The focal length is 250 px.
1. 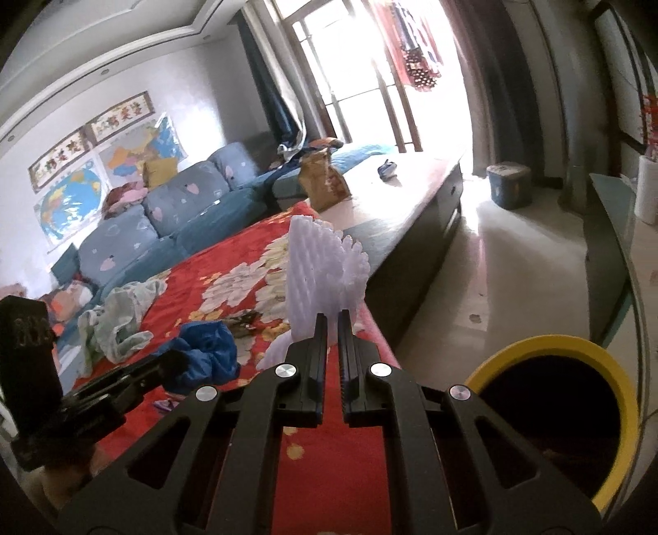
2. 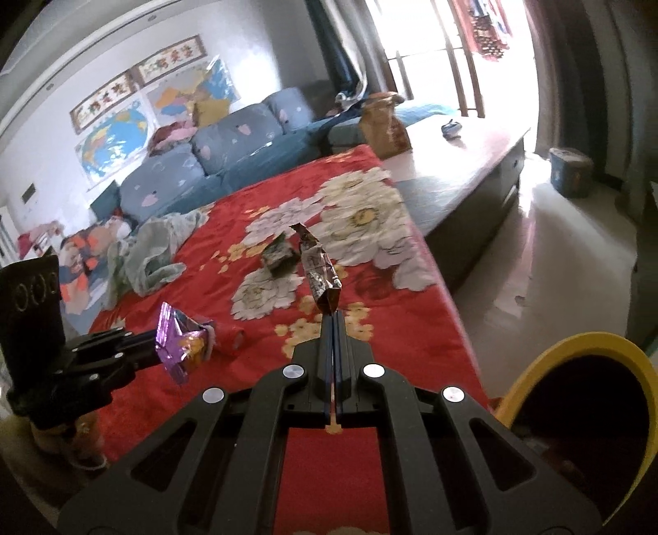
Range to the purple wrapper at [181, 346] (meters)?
approx. 0.13 metres
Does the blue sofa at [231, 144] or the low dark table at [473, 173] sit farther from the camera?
the blue sofa
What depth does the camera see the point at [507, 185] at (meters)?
approx. 0.89 metres
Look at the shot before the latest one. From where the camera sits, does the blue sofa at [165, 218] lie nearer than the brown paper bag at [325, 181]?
nope
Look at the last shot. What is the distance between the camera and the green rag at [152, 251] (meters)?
approx. 0.48 metres
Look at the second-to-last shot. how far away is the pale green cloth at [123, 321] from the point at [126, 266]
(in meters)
approx. 1.95 metres
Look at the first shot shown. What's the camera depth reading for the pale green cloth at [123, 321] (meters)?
approx. 0.44 metres
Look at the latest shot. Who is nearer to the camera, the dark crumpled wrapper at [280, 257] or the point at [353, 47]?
the dark crumpled wrapper at [280, 257]
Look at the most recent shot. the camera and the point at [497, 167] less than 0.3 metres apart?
nope
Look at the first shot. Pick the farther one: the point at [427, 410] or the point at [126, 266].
the point at [126, 266]
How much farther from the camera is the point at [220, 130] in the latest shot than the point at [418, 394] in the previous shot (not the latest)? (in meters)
2.14 metres
